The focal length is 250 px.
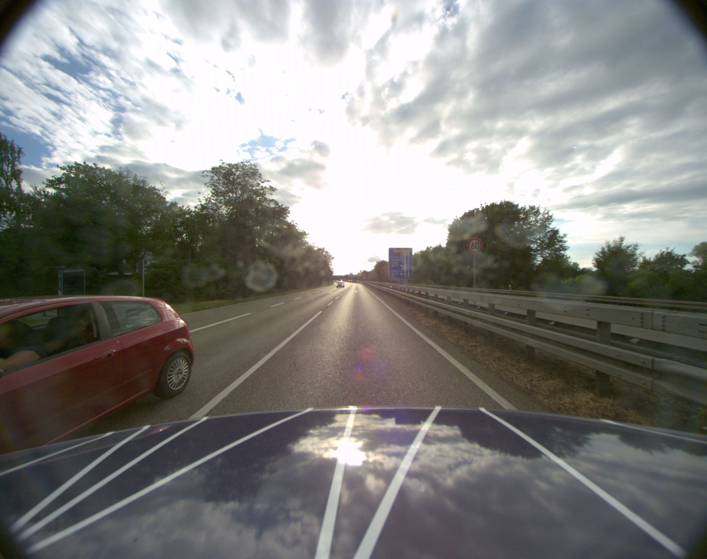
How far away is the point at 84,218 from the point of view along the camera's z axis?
79.8 ft

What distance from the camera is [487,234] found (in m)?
32.0

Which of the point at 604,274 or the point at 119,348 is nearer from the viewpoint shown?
the point at 119,348

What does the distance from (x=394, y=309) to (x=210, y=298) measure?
17.0 m

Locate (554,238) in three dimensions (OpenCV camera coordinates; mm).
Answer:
(22208, -4812, 27571)

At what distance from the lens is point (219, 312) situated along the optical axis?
1435cm

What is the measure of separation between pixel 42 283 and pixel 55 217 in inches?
246

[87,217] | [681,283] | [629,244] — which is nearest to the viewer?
[681,283]

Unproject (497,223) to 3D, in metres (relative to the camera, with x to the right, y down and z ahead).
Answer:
(16.82, -6.89, 29.33)

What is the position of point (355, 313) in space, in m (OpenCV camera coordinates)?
(0.00, 1.55, 12.56)

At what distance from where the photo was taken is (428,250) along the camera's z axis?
58181mm

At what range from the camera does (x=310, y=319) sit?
35.4 feet

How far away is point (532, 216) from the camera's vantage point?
2945 centimetres

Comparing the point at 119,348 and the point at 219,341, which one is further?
the point at 219,341

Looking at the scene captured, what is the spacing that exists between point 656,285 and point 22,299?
57158 millimetres

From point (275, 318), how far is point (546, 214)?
3218 centimetres

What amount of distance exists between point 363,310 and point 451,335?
7.00 metres

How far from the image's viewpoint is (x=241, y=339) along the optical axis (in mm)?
7353

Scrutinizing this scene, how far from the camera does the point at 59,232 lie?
23.6 metres

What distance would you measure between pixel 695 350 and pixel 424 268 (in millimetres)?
66076

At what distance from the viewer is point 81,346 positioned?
2.59m

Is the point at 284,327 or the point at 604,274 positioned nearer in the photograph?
the point at 284,327

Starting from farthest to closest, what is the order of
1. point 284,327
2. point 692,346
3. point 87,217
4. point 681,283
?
point 87,217
point 681,283
point 284,327
point 692,346
